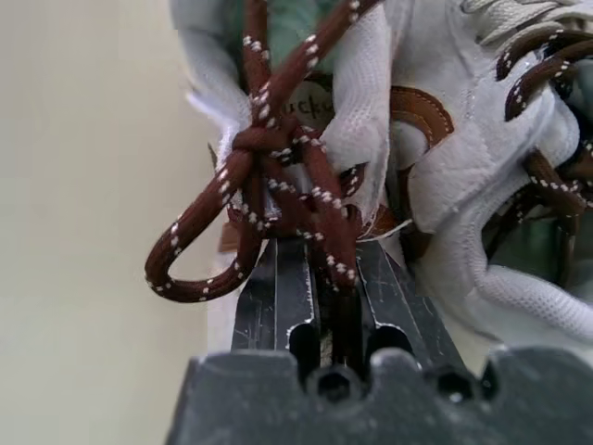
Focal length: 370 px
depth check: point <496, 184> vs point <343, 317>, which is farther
point <496, 184>
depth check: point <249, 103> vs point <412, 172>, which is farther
point <412, 172>
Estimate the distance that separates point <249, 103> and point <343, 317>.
roughly 4.7 cm
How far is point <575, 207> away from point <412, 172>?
roughly 4.0 cm
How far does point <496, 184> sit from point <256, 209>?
roughly 6.1 cm
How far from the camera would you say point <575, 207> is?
roughly 8.9 cm
